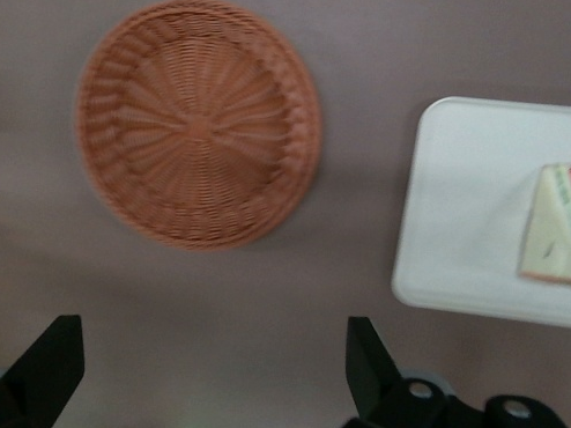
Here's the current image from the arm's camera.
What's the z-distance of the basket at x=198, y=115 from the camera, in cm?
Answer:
55.3
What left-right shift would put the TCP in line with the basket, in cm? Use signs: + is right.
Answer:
-5.1
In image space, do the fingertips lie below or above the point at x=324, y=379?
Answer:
above
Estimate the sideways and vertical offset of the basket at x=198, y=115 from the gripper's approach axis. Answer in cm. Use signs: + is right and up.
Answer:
[-5.1, 6.5]
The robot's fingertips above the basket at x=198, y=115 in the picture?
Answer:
no
